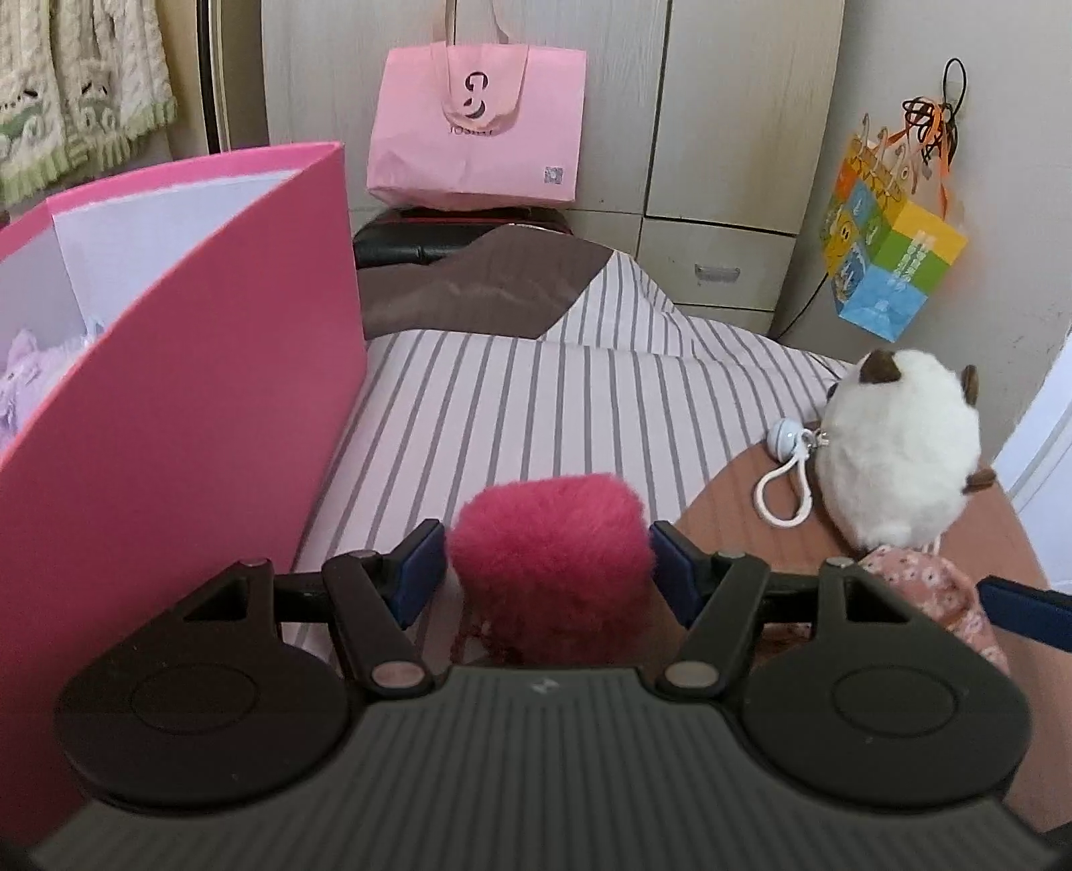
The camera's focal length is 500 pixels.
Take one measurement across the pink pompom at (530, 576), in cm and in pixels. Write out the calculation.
True size ≈ 5.3 cm
Edge pixels: (461, 584), (653, 563)
Size in the image = √((653 - 461)² + (584 - 563)²) = 193 px
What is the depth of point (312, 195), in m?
0.14
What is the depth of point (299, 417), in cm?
15.6
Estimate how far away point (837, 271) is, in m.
0.61
